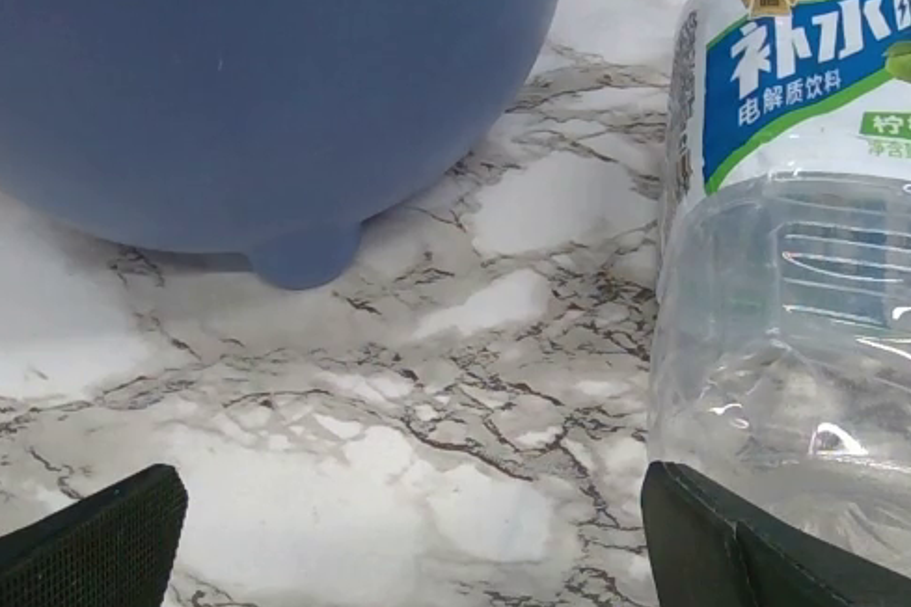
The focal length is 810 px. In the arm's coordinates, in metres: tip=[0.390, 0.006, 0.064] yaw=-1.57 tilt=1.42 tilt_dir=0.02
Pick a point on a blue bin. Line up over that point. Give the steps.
Blue bin: pixel (213, 82)
Where the gripper would land: (443, 575)
Error right in the picture ≈ -0.039 m
Error up in the picture ≈ 0.081 m
Picture right, in the arm's axes = (cos(yaw), sin(yaw)) = (cos(-1.57), sin(-1.57)) = (0.001, -1.000)
Picture up, in the arm's axes = (-sin(yaw), cos(yaw)) = (1.000, 0.001)
Move = error right · picture right + error up · picture up = -0.039 · (0.001, -1.000) + 0.081 · (1.000, 0.001) = (0.081, 0.039) m
Target = tip + move = (0.390, 0.006) + (0.081, 0.039) = (0.471, 0.045) m
Distance to move = √(0.081² + 0.039²) = 0.090 m
Lined up to begin with (within 0.02 m)? 0.090 ≥ 0.02, so no
